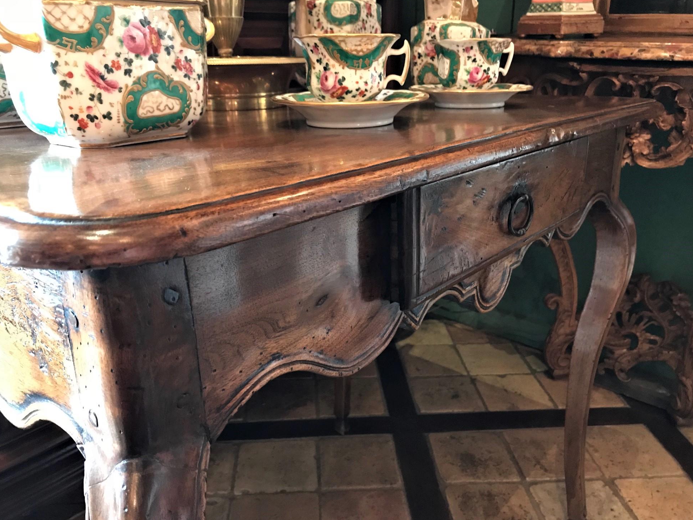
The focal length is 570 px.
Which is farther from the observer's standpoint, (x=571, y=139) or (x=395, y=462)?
(x=395, y=462)

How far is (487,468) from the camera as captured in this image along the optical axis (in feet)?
3.74

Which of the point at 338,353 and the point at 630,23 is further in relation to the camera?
the point at 630,23

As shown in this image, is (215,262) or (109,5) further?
(109,5)

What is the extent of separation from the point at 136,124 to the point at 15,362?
0.71ft

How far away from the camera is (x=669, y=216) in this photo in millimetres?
1251

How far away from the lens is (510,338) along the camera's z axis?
1612 millimetres

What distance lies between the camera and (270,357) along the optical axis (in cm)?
41

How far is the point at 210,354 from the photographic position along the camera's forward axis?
367 mm

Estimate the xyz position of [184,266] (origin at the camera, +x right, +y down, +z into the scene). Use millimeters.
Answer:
(-95, 4, 335)

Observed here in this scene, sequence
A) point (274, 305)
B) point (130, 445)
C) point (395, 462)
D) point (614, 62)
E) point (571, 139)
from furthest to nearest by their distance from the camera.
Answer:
point (395, 462), point (614, 62), point (571, 139), point (274, 305), point (130, 445)

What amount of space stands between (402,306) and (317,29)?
1.56 feet

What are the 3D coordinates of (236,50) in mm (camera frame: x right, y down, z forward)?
(-195, -373, 1016)

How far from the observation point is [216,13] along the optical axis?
77 centimetres

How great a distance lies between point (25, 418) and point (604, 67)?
3.27 feet

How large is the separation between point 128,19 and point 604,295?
30.1 inches

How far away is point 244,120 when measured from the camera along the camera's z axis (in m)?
0.69

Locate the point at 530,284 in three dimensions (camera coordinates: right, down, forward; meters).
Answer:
(0.49, 0.07, 1.54)

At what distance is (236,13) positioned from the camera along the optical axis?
780mm

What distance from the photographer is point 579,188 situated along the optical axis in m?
0.72

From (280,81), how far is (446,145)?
43cm

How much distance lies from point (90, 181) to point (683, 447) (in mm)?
1261

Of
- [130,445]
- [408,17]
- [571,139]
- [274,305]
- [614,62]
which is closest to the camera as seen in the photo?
[130,445]
